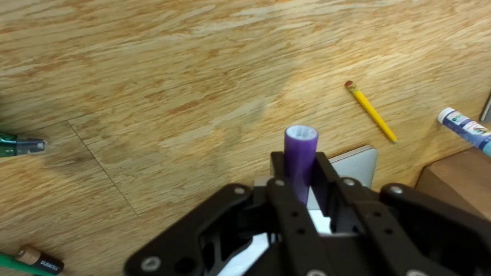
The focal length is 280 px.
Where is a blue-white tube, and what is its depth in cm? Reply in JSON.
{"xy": [464, 127], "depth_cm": 34.5}
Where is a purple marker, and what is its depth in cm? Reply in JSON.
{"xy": [300, 149], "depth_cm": 15.5}
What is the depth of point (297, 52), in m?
0.248
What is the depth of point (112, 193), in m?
0.278
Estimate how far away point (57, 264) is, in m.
0.304
